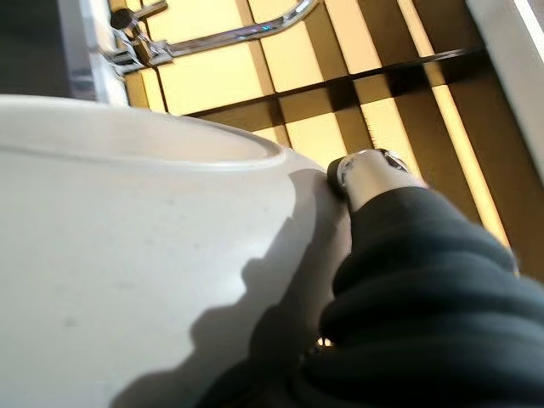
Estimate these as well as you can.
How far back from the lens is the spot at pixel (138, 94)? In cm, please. 49.0 centimetres
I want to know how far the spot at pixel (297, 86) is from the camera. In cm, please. 52.9 centimetres
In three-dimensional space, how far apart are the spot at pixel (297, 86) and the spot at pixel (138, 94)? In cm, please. 30.5 centimetres
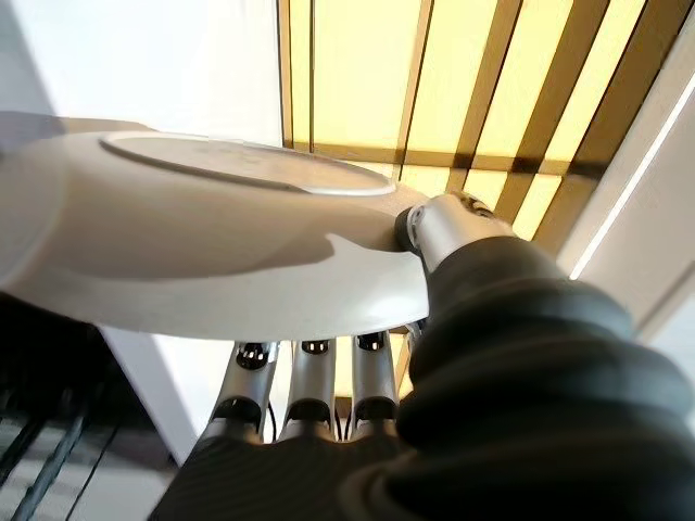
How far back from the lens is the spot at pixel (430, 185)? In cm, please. 82.4 centimetres
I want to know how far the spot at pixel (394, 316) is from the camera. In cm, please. 11.0 centimetres
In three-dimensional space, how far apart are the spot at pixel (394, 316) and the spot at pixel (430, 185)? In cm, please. 77.1 centimetres
